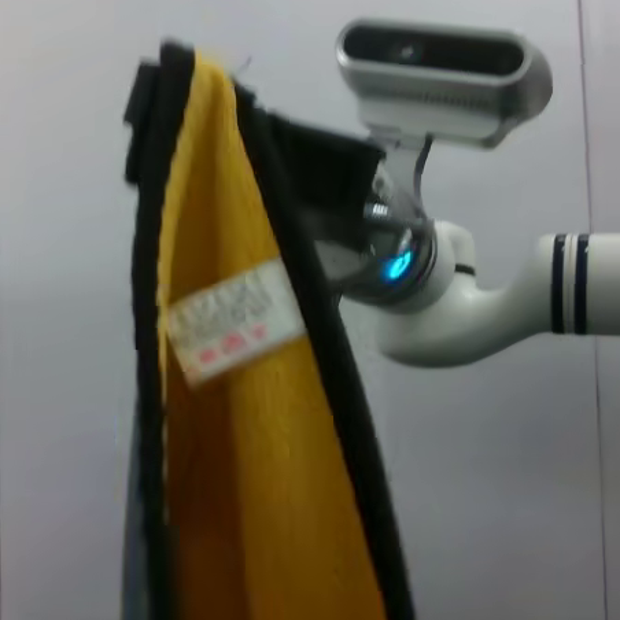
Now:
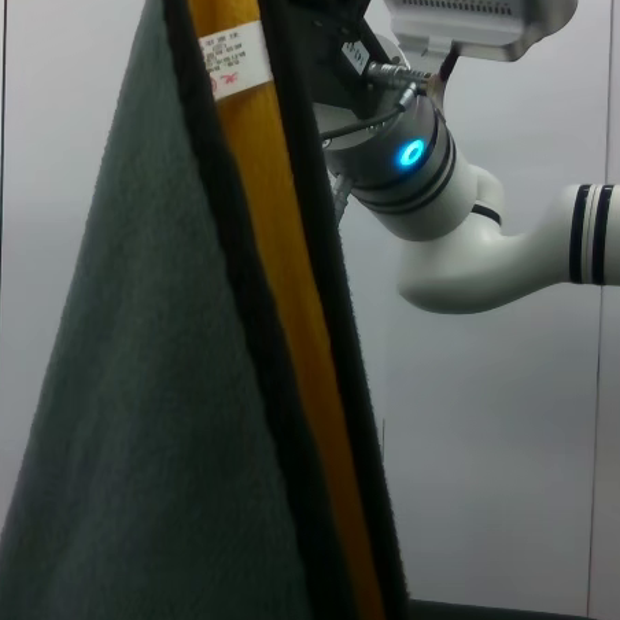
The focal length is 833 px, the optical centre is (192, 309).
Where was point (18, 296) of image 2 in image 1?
[15, 375]
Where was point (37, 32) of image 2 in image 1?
[21, 115]
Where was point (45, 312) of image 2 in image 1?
[43, 389]
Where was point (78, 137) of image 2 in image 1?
[67, 214]
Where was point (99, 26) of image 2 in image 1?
[82, 106]
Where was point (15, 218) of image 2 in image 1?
[8, 298]
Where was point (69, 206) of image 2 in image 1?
[61, 282]
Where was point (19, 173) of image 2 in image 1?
[10, 253]
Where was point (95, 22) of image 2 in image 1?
[77, 102]
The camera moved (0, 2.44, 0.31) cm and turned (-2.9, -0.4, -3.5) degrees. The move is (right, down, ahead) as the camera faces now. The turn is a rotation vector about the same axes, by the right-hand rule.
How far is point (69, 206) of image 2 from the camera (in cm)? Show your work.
In image 1: (61, 282)
Lens distortion: small
Without the rotation = (61, 282) rotated by (2.9, 0.4, 3.5) degrees = (70, 232)
Parallax in y = 232 - 206 = 26 px
Pixels from centre = 232 - 309 = -77 px
Depth = (focal length * move down - pixels from centre * move ahead) / parallax = (833 * 2.44 - (-77) * 0.31) / 26 = (2032.52 - (-23.87)) / 26 = 2056.39 / 26 = 79.1 cm
